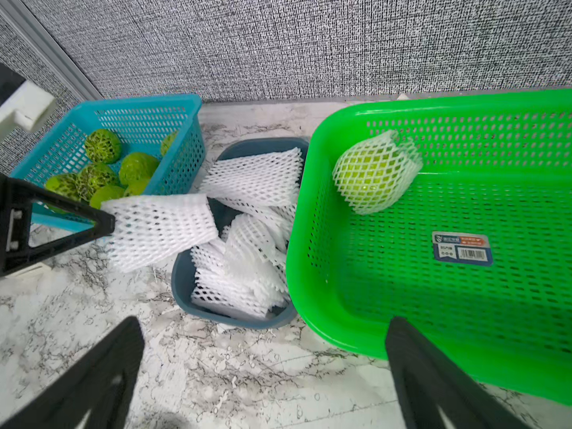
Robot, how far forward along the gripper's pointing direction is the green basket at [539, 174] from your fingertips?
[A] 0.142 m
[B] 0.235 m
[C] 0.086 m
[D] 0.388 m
B
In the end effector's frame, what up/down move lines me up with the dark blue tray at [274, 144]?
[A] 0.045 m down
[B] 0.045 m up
A
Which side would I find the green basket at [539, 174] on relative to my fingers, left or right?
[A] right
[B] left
A
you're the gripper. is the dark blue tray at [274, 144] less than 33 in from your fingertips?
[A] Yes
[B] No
A
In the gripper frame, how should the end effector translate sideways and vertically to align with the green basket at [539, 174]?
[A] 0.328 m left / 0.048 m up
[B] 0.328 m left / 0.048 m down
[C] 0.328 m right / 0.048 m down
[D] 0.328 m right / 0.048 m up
C
